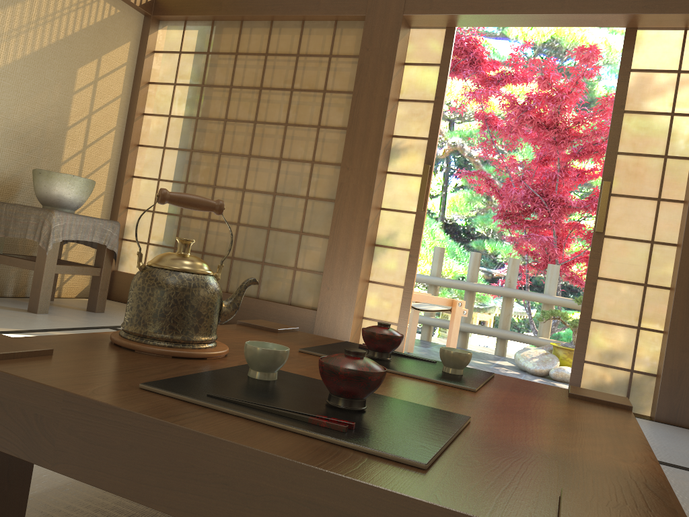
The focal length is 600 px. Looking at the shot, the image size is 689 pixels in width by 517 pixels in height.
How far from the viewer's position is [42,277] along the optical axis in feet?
11.0

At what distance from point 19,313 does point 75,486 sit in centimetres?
237

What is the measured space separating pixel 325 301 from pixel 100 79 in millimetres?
2337

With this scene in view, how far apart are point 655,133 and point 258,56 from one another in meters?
2.70

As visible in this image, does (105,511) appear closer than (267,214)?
Yes

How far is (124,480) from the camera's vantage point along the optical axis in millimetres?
693

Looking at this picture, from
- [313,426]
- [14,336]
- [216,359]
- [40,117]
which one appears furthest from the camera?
[40,117]

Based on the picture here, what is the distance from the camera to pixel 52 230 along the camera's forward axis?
334cm

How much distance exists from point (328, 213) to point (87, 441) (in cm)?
340

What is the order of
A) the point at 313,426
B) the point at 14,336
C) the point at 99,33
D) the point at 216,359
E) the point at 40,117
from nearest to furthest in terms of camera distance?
1. the point at 313,426
2. the point at 216,359
3. the point at 14,336
4. the point at 40,117
5. the point at 99,33

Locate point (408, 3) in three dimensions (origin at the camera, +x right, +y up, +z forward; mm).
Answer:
(417, 1658, 3874)

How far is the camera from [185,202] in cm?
113

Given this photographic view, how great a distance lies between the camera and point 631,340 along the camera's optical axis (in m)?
3.44

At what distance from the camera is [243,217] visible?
4.31 m

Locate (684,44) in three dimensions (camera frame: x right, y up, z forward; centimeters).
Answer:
(197, 123, 345)

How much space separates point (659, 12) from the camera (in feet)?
10.9

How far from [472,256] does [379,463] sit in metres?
5.88

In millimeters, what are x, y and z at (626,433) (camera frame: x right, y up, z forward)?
(489, -303, 1033)

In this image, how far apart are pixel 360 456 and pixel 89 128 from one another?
426 cm

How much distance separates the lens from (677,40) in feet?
11.4

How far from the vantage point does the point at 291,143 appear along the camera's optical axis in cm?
422

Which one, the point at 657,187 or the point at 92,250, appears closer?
the point at 657,187

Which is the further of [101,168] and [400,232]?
[101,168]
